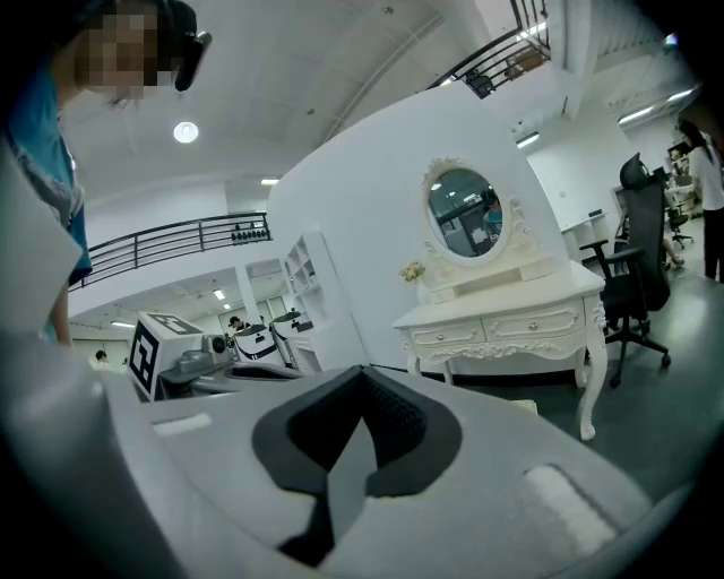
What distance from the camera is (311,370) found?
2.05 metres

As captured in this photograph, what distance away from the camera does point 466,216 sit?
905 millimetres

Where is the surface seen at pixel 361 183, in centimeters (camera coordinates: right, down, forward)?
(-0.8, -91.1, 140.1)

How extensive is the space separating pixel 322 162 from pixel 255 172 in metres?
3.62

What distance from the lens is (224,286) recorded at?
4183 mm

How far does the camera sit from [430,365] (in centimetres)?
136.0

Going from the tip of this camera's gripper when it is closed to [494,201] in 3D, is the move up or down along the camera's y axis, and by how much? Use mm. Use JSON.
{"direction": "up", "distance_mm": 516}

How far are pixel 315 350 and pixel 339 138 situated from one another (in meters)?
2.21

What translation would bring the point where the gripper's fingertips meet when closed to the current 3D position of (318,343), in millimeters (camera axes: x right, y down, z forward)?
(-459, 558, 1635)

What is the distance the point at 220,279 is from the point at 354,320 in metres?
3.81

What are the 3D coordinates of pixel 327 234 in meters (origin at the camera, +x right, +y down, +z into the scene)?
(-0.413, -0.606, 1.964)

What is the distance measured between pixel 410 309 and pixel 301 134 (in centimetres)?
535.5

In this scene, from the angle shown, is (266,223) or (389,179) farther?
(266,223)

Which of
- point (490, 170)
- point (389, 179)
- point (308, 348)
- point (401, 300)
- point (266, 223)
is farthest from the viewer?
point (266, 223)

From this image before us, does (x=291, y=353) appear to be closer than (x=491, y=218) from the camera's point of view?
No

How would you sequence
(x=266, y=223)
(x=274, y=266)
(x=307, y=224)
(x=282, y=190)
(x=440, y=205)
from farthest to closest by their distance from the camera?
(x=274, y=266)
(x=266, y=223)
(x=282, y=190)
(x=307, y=224)
(x=440, y=205)

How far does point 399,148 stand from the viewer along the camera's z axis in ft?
3.40

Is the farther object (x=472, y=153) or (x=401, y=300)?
(x=401, y=300)

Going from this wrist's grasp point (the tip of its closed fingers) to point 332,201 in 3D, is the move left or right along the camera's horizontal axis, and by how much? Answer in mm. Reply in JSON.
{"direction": "left", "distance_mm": 325}

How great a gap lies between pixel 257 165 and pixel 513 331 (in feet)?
19.01

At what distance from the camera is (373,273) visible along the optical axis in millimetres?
1586

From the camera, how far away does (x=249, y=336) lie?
2321mm

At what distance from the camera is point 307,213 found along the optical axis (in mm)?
2190

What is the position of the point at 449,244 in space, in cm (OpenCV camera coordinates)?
(56.0, -26.3, 101.8)

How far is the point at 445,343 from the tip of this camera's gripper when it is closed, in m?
0.81

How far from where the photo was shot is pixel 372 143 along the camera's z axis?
3.872ft

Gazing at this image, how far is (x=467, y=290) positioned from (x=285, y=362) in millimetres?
2984
